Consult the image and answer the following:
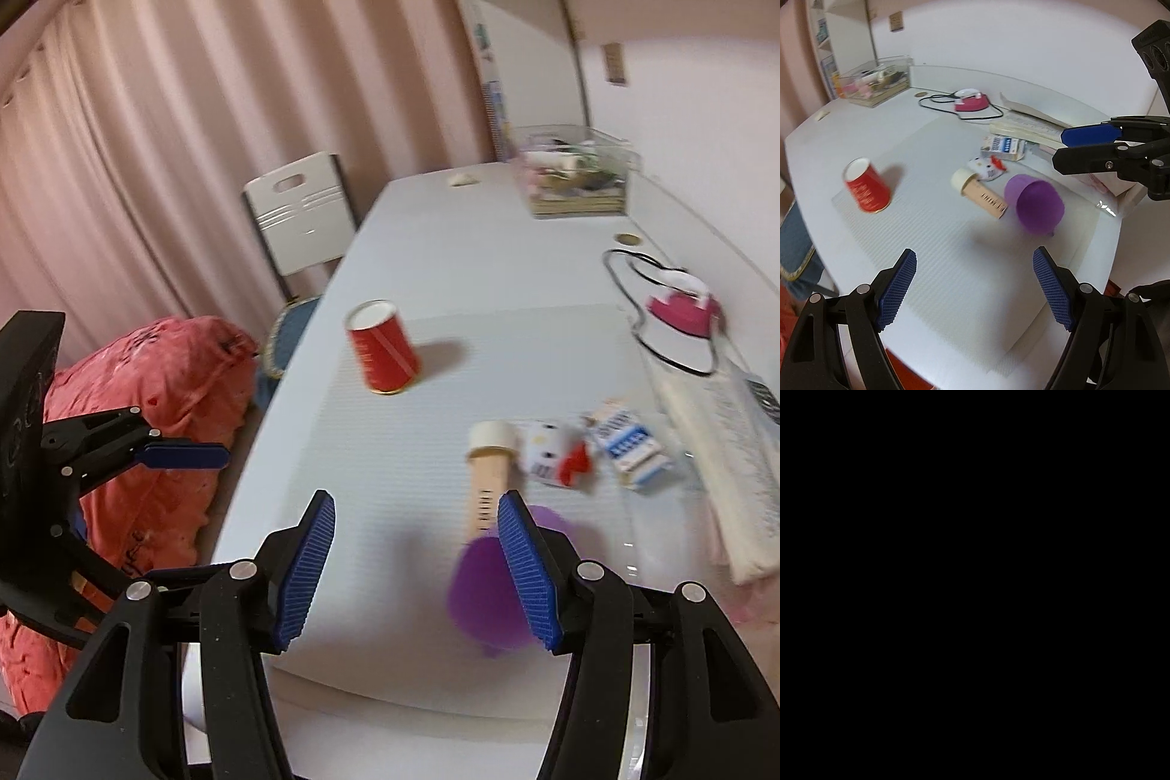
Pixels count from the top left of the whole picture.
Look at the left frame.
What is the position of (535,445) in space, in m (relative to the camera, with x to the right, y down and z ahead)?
(0.110, 0.041, 0.264)

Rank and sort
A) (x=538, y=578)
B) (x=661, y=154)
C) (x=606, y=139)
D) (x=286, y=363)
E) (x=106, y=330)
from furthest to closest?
(x=106, y=330) → (x=286, y=363) → (x=606, y=139) → (x=661, y=154) → (x=538, y=578)

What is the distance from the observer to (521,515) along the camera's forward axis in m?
0.099

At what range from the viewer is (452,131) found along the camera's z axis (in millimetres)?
1022

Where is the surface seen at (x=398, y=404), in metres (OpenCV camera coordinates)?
(0.008, 0.015, 0.380)

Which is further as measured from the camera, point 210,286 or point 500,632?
point 210,286

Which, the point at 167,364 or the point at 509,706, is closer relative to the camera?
the point at 509,706

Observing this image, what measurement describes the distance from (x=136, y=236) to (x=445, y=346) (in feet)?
5.375

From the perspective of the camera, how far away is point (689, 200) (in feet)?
1.122

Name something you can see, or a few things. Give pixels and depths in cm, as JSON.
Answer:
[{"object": "purple cup", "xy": [476, 593], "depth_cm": 19.2}, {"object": "red quilt", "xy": [154, 390], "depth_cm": 107.2}, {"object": "red paper cup", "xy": [384, 348], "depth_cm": 36.3}, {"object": "white cap", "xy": [493, 437], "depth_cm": 27.2}, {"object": "chair", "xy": [299, 216], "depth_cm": 114.0}]

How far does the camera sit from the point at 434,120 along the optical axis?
40.08 inches

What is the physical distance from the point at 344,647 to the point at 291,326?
1.089 m

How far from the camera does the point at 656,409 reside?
0.275 meters

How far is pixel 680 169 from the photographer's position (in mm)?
336

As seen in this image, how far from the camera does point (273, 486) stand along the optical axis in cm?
35.5

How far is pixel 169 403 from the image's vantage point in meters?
1.089

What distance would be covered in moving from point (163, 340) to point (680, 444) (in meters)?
1.503

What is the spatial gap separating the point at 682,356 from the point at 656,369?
43mm
